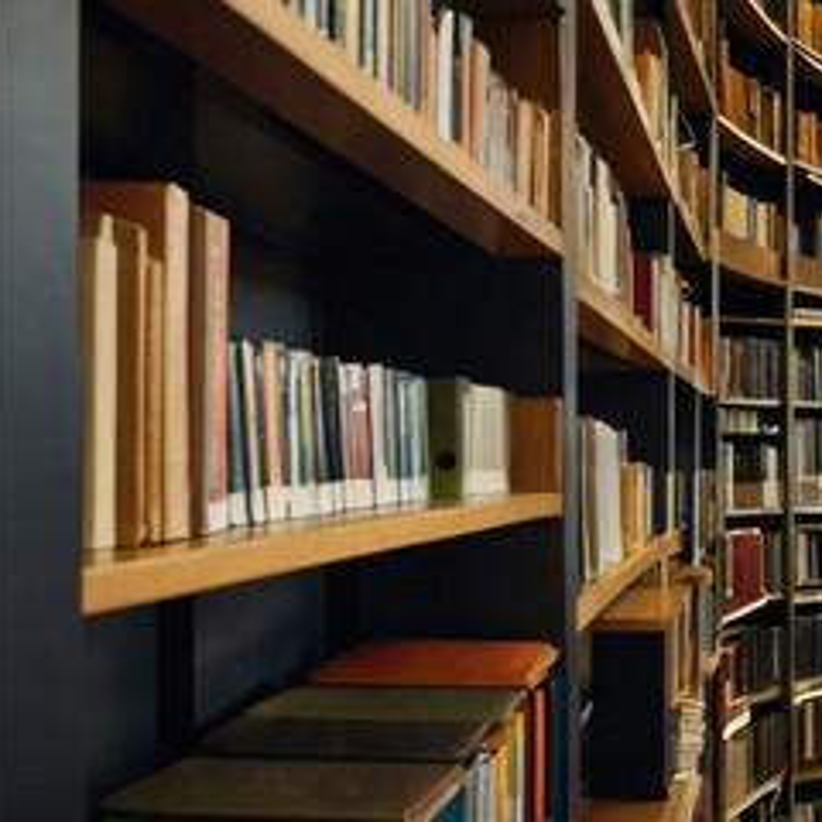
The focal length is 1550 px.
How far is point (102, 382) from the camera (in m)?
0.961
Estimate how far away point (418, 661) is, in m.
1.773
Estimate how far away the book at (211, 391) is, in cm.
110.2
